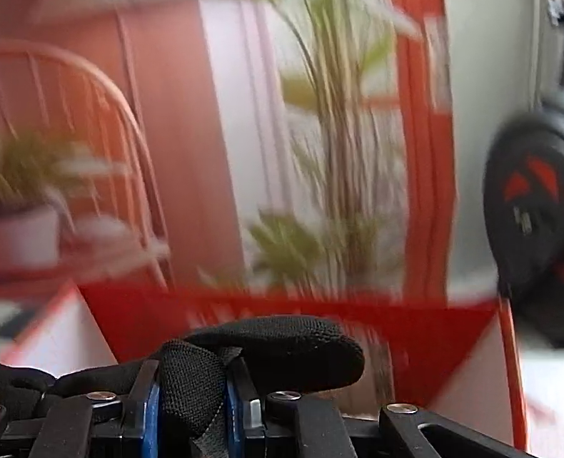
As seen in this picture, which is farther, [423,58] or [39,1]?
[423,58]

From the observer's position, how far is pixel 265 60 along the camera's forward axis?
722 millimetres

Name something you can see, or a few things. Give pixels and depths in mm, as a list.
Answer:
- open red box (446, 341): 321 mm
- glove (289, 350): 135 mm

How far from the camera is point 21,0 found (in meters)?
0.592

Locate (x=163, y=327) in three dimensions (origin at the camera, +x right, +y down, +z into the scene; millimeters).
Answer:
(-84, 71, 373)

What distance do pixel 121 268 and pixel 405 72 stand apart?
0.533 m

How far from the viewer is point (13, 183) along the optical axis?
689 mm

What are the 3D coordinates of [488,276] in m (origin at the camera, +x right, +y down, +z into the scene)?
(0.554, 0.120, 1.343)

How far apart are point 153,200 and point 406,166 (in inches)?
15.91

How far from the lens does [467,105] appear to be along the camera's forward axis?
119.8 centimetres

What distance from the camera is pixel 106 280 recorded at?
794 mm

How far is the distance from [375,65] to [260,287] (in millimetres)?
397

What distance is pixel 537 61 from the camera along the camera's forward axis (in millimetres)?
1183

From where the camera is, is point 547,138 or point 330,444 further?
point 547,138

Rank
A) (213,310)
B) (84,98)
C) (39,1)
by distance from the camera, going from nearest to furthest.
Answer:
(213,310) → (39,1) → (84,98)

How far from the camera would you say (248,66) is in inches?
28.35

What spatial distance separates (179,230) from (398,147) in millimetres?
367

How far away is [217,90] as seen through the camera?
72.2 centimetres
